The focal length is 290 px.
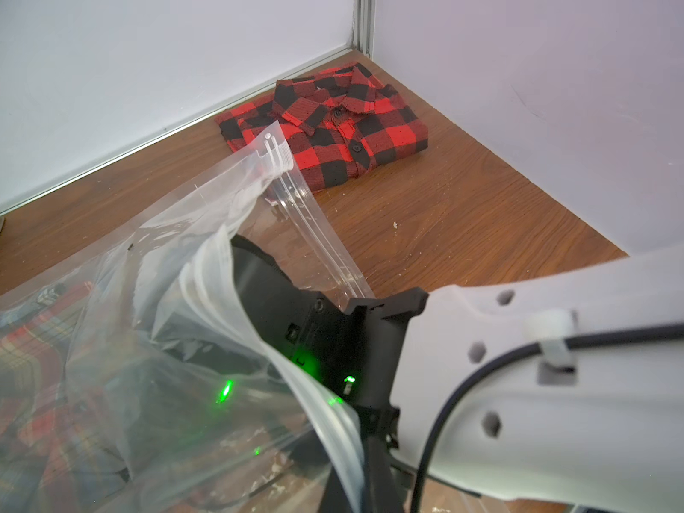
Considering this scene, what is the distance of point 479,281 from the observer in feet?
1.199

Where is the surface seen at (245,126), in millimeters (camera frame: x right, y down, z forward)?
(-150, -190, 468)

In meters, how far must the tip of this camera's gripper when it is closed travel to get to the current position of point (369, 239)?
0.313

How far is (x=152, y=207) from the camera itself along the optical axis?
424mm

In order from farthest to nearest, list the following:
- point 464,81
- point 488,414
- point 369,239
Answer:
point 464,81 > point 369,239 > point 488,414

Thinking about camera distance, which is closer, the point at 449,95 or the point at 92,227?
the point at 92,227

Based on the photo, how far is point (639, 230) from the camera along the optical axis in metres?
0.382

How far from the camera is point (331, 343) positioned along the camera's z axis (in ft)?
0.469

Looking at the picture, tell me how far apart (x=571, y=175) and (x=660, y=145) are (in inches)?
3.96

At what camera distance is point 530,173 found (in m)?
0.470

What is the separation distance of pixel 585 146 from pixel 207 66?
57.9cm

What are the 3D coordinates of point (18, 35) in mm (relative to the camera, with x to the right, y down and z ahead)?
(-363, -233, 352)

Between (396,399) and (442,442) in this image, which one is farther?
(396,399)

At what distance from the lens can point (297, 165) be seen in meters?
0.413

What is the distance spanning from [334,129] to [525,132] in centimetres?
30.0

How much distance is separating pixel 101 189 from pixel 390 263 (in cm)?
43.3

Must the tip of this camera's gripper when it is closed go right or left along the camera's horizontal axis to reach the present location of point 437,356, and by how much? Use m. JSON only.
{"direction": "right", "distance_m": 0.027}

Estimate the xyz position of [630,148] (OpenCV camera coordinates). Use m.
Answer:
(0.364, -0.128, 0.350)

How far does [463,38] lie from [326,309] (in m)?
0.499

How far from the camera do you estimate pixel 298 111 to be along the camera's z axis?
462 mm

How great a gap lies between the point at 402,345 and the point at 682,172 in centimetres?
44.9

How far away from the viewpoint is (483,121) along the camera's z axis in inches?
19.44

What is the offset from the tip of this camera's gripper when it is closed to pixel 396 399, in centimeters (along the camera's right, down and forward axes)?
(1.5, -0.8, 0.5)

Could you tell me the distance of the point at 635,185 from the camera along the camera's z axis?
364 mm

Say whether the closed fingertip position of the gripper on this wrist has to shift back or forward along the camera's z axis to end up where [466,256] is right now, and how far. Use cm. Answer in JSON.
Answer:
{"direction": "forward", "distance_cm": 28.9}

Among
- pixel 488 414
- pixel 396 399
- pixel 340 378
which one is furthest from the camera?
pixel 340 378

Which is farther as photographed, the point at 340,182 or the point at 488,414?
the point at 340,182
